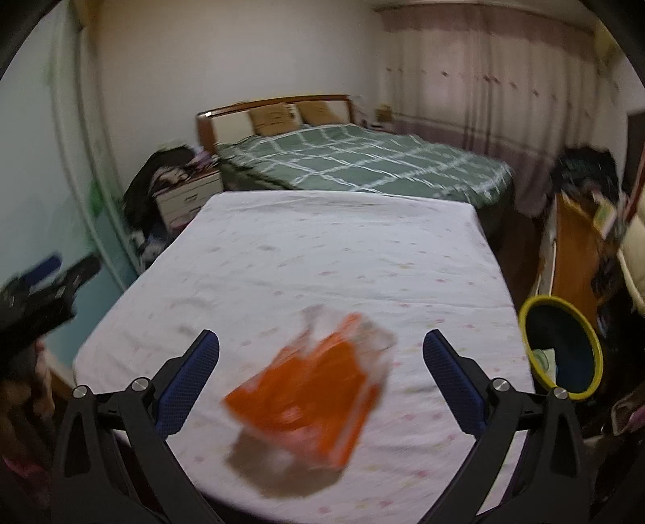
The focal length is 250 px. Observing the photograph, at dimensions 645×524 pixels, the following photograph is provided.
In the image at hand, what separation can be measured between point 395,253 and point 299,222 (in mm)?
202

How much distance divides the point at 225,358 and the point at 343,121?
2.993 m

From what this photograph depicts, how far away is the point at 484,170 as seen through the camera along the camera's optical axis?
1368mm

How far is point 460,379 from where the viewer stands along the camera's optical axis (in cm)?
7.2

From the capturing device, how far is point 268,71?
78.60 inches

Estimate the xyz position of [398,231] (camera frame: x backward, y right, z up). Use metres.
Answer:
(-0.446, 0.146, 0.061)

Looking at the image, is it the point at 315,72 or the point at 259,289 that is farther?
the point at 315,72

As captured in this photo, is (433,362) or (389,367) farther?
(389,367)

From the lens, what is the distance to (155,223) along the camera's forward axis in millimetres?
1737

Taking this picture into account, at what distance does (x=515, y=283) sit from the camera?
4.502 ft

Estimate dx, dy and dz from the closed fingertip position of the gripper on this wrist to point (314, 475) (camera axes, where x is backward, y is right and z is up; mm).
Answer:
(-24, -6, -143)

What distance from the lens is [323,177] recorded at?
49.37 inches

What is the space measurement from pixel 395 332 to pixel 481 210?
3.745ft

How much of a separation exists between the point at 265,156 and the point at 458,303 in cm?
179.5

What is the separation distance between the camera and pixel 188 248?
17.42 inches

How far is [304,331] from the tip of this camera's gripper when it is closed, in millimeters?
161

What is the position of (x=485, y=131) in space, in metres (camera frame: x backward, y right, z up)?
(-2.090, 1.919, 1.536)

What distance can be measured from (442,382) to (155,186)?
84.08 inches

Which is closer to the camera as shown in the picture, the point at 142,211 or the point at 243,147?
the point at 142,211

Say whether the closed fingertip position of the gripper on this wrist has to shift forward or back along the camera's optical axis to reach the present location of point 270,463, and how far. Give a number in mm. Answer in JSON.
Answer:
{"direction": "forward", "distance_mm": 33}

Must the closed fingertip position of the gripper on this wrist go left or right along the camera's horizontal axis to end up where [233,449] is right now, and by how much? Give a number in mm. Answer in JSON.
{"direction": "left", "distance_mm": 81}

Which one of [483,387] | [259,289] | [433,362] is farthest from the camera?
[259,289]

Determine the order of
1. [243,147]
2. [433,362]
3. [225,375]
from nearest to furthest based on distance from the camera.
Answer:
[433,362]
[225,375]
[243,147]

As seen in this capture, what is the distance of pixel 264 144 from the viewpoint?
6.293ft

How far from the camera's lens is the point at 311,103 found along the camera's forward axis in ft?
7.777

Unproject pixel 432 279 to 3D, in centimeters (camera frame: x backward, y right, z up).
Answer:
(-33.6, 16.3, -2.3)

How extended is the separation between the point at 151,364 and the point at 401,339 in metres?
0.307
